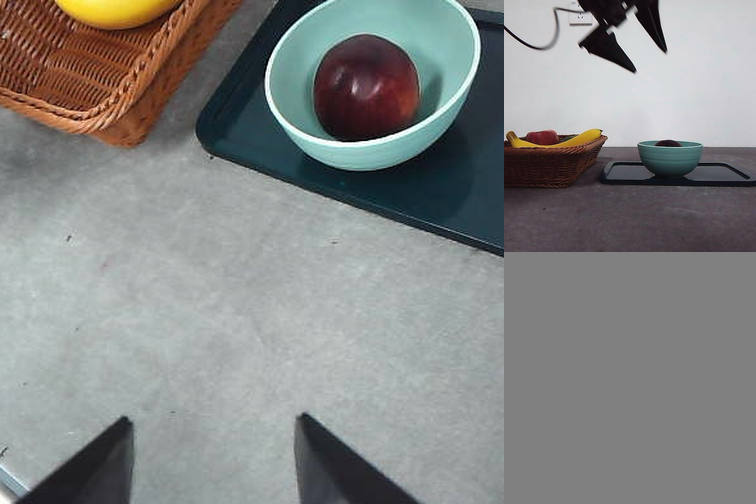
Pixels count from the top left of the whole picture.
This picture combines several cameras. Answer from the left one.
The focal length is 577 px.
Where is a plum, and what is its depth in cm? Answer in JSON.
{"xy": [366, 86], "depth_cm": 33.1}
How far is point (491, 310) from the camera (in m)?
0.311
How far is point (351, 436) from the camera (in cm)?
30.8
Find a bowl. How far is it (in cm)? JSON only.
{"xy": [301, 42], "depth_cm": 37.0}
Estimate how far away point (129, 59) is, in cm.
48.1
